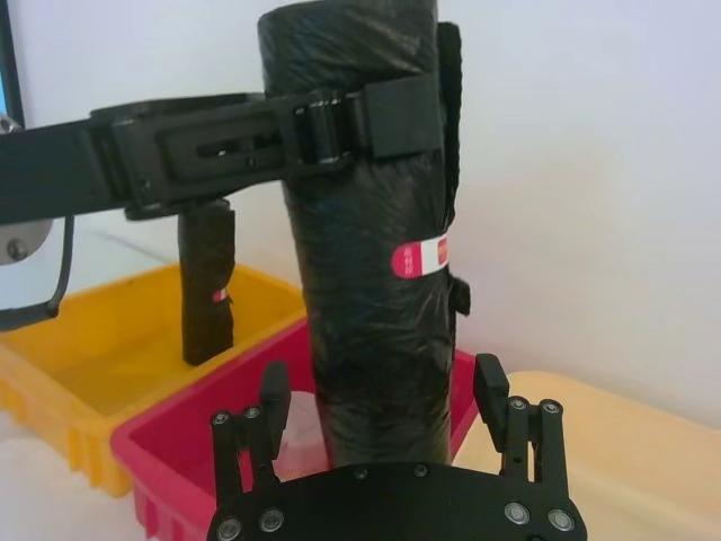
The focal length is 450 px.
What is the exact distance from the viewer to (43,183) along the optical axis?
4.72 inches

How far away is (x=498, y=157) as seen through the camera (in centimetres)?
40.2

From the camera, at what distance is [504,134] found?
394 mm

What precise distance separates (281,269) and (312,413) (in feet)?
0.999

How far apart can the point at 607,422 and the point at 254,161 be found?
369 millimetres

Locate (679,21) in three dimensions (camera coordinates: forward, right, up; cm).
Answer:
(31.7, 23.0, 17.8)

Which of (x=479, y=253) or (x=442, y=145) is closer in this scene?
(x=442, y=145)

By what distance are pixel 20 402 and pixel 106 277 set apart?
11.21 inches

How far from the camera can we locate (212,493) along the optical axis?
309 mm

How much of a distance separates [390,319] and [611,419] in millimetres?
314

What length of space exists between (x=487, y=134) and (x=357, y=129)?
0.322 m

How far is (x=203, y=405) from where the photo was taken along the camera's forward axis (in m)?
0.314

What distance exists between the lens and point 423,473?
0.363 ft

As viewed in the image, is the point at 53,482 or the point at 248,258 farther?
the point at 248,258

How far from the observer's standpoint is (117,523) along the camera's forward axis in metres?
0.284

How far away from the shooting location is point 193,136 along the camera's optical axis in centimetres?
10.3

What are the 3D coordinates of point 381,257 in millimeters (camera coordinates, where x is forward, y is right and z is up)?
(127, 6, 3)

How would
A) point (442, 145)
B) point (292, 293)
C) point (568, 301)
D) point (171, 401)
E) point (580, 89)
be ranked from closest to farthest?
point (442, 145), point (171, 401), point (580, 89), point (568, 301), point (292, 293)

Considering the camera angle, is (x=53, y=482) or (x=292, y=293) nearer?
(x=53, y=482)

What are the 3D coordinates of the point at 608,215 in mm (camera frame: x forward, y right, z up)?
(371, 208, 45)

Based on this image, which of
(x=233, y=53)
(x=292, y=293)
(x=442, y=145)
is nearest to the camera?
(x=442, y=145)

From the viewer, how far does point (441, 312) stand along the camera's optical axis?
14.0cm

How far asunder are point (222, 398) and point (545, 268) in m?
0.300
